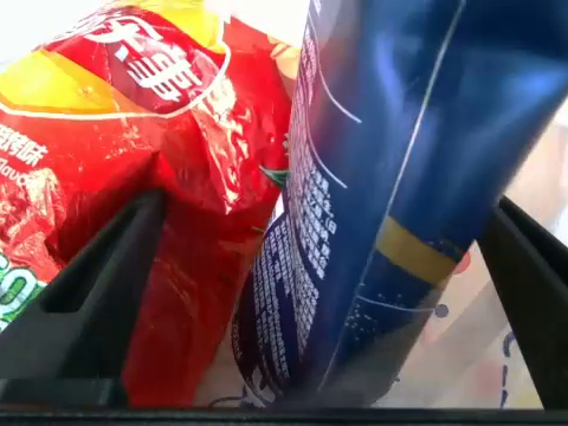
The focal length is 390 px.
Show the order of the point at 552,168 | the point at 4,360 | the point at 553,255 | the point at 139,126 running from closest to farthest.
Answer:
the point at 4,360 → the point at 553,255 → the point at 139,126 → the point at 552,168

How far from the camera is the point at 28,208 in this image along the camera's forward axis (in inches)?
3.75

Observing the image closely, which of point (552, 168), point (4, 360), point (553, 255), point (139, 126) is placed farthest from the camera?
point (552, 168)

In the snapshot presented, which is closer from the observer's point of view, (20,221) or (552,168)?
(20,221)

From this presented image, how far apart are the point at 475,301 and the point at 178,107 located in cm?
17.2

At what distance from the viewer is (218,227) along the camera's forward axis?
4.86 inches

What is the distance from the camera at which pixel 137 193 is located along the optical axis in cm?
11.0

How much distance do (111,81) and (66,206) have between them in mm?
39

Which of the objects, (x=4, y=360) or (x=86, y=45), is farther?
(x=86, y=45)

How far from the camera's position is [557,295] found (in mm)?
78

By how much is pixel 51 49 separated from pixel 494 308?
216 mm

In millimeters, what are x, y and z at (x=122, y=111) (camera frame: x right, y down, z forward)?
(-45, -28, 110)

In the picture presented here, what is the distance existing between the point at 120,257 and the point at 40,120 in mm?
47

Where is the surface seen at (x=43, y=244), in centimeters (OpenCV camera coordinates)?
(-5.8, 0.8, 9.4)

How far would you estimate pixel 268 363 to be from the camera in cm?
10.3

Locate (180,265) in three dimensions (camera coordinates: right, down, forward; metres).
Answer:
(-0.032, 0.017, 0.122)

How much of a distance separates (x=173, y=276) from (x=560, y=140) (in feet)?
1.22

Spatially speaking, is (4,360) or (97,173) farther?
(97,173)

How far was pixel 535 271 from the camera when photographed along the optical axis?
85 mm

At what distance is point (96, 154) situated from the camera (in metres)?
0.10

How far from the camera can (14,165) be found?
0.323 ft

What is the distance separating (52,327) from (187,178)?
55mm

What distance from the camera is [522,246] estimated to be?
0.09 meters
